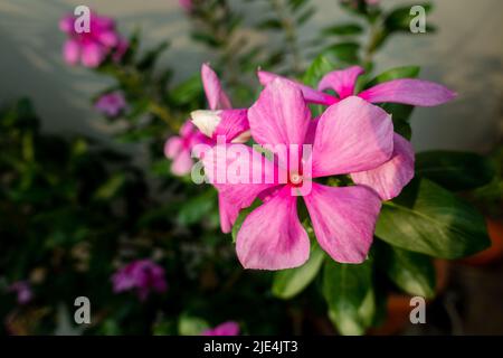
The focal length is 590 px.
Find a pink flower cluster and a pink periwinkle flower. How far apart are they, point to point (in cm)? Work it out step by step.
Pink flower cluster: pixel (328, 157), depth ≈ 13.6 cm
Pink periwinkle flower: pixel (377, 93), depth ≈ 14.9 cm
Difference across the image ≈ 2.2 cm
Depth difference = 14.9 - 13.6 = 1.3 cm
Straight-line distance = √(difference across the image² + depth difference²) = √(2.2² + 1.3²) = 2.6 cm
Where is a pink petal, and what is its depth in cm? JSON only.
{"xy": [408, 93], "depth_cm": 14.4}
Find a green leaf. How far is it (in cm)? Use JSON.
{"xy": [432, 223], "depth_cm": 16.6}
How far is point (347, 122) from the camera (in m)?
0.13
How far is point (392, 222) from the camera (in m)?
0.17
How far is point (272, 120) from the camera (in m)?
0.14
